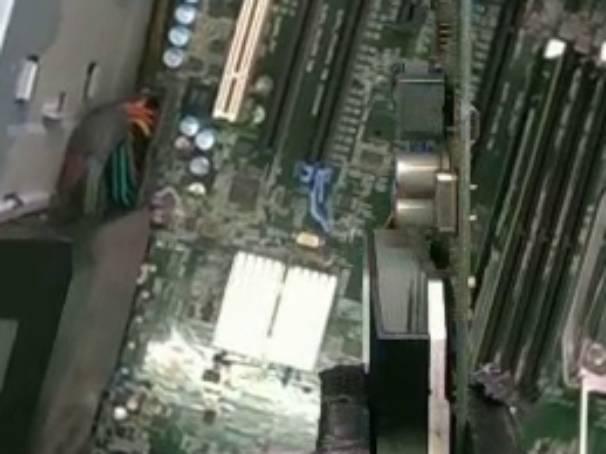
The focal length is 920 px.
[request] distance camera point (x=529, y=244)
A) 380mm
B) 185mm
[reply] A
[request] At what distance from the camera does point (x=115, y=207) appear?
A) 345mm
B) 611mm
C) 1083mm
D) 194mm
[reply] A
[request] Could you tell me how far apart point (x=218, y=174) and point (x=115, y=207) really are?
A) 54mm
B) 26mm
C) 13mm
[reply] A
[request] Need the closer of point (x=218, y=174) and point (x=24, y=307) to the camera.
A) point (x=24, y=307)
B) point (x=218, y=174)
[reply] A
